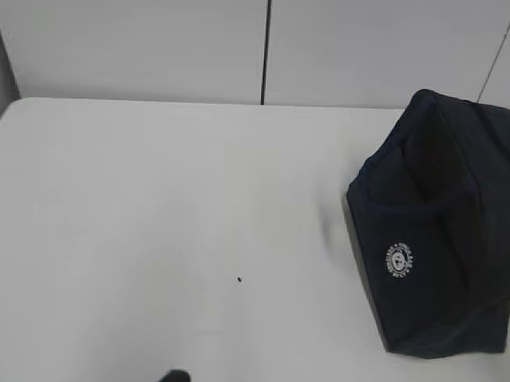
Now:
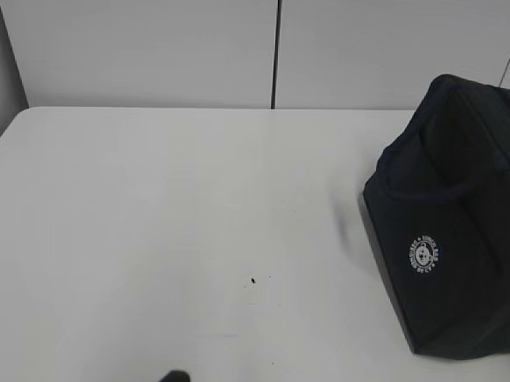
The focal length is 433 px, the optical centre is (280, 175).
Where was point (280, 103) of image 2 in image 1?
[268, 98]
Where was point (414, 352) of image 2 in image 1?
[388, 350]
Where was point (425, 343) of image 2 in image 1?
[398, 343]
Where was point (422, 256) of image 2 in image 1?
[397, 261]
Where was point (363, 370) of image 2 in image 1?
[340, 368]
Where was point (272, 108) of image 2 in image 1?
[261, 103]
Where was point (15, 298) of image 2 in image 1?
[13, 296]
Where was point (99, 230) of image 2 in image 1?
[92, 229]
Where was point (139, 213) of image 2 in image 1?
[131, 212]
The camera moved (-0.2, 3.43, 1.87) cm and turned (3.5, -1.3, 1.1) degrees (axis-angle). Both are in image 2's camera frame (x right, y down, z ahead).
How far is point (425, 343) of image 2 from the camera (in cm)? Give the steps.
Match in image 1: (398, 343)
Lens distortion: small
Without the rotation = (398, 343) rotated by (-3.5, 1.3, -1.1) degrees = (415, 373)
Parallax in y = 373 − 343 = 30 px
Pixels from centre = 373 − 175 = 198 px
Depth = (focal length × move down − pixels from centre × move ahead) ÷ parallax = (433 × 3.43 − 198 × 1.87) ÷ 30 = (1485.19 − 370.26) ÷ 30 = 1114.93 ÷ 30 = 37.2 cm
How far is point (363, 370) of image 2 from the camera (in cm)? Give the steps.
Match in image 1: (340, 368)
Lens distortion: small
Without the rotation = (340, 368) rotated by (-3.5, 1.3, -1.1) degrees = (356, 400)
Parallax in y = 400 − 370 = 30 px
Pixels from centre = 400 − 175 = 225 px
Depth = (focal length × move down − pixels from centre × move ahead) ÷ parallax = (433 × 3.43 − 225 × 1.87) ÷ 30 = (1485.19 − 420.75) ÷ 30 = 1064.44 ÷ 30 = 35.5 cm
